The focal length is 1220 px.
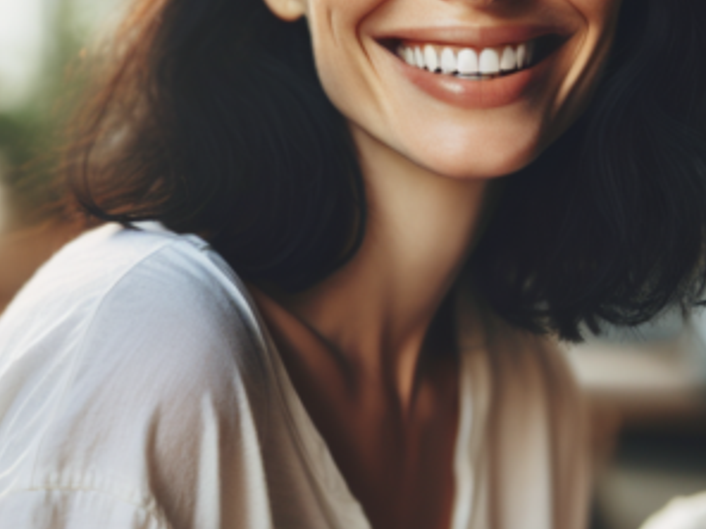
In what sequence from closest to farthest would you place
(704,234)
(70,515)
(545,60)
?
(70,515)
(545,60)
(704,234)

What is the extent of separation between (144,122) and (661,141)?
1.20ft

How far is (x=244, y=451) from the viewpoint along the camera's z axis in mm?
671

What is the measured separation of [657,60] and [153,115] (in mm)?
350

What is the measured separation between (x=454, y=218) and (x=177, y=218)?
0.61 ft

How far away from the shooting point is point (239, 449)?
67 centimetres

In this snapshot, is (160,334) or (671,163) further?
(671,163)

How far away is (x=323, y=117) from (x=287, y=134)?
29 mm

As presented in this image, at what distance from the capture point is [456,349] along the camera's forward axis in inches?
39.8

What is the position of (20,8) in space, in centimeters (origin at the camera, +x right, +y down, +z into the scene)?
(-128, -99, 481)

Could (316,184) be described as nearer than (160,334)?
No

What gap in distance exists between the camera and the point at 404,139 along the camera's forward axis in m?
0.76

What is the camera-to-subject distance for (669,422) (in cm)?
477

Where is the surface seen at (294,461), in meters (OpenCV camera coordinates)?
(-0.03, 0.12, 0.74)

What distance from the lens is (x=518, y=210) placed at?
94 centimetres

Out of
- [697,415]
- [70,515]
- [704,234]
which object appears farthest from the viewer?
[697,415]

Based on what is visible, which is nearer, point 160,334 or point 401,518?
point 160,334

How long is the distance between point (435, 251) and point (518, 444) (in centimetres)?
22

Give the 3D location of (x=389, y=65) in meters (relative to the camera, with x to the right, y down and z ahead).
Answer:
(0.02, -0.12, 0.75)

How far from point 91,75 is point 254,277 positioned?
0.95 feet

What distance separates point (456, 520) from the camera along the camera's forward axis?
901mm

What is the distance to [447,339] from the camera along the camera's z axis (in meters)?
1.02

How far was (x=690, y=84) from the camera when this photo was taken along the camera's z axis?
830 millimetres
